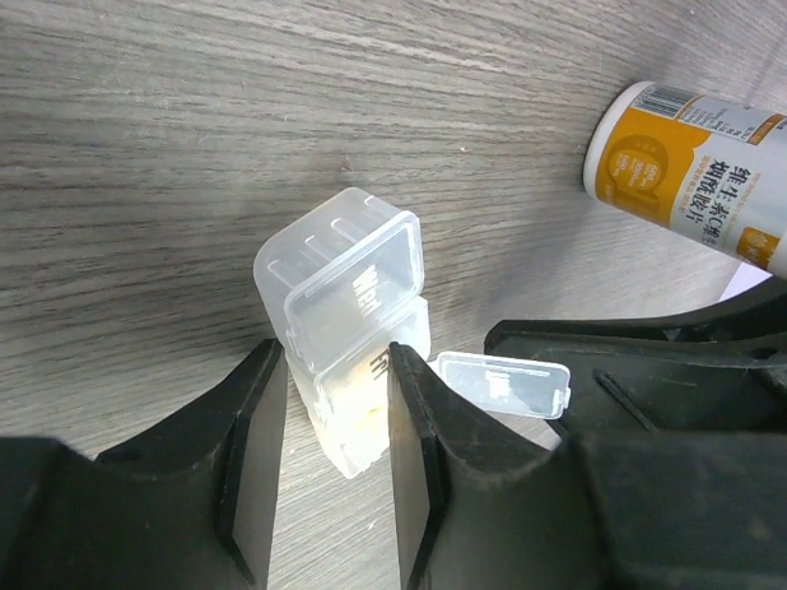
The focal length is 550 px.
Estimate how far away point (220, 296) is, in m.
0.131
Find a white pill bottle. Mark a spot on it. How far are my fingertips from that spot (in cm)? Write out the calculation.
Where the fingertips would meet: pixel (330, 353), depth ≈ 14.9 cm
White pill bottle: pixel (753, 179), depth ≈ 17.5 cm
Forward = object depth - fingertip depth = 17.5 - 14.9 = 2.6 cm
Right of the fingertips ≈ 13.5 cm
Down from the fingertips ≈ -5.2 cm
Total distance = √(forward² + right² + down²) = √(2.6² + 13.5² + (-5.2)²) = 14.7 cm
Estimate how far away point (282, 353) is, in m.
0.137
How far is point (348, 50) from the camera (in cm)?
12.2
